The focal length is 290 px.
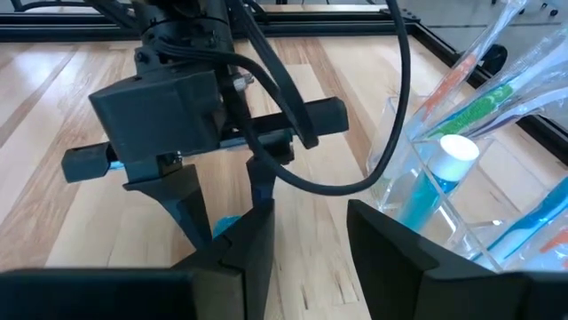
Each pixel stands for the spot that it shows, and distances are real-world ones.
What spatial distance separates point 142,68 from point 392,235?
15.6 cm

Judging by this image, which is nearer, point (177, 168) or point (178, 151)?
point (178, 151)

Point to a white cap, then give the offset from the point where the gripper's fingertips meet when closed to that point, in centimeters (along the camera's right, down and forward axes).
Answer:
(457,155), offset (9.1, -2.2, 5.9)

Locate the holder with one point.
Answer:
[444, 221]

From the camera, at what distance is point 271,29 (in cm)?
50.7

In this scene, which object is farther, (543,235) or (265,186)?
(265,186)

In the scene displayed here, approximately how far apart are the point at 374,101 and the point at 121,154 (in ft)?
1.059

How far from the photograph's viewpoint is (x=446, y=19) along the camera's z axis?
124.96 inches

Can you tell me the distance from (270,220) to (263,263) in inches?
0.53

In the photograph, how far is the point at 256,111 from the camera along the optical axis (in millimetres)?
351

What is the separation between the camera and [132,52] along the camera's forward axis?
17.33 inches

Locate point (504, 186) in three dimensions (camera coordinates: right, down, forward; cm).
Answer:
(22.1, 2.5, 28.6)

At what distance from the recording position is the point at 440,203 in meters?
0.192

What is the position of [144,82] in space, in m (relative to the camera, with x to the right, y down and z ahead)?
(-0.062, -0.035, 0.127)

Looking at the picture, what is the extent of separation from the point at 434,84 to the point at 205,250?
1.477 ft

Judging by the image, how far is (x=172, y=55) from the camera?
158 millimetres

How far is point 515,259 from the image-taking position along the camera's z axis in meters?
0.153

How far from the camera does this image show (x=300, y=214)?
24.8 cm
